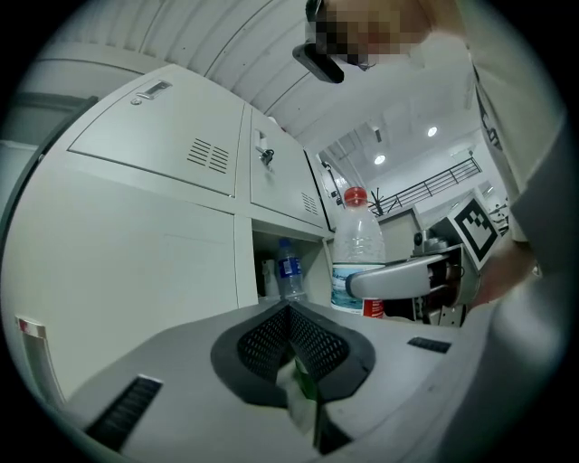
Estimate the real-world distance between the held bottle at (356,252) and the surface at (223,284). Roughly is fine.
159 millimetres
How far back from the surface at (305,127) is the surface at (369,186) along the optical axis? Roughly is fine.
3905 millimetres
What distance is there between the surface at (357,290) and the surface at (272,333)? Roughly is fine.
83 millimetres
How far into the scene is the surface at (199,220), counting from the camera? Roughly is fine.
152 millimetres
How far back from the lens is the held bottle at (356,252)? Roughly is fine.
142 millimetres
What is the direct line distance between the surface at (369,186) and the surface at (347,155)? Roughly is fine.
1990 millimetres
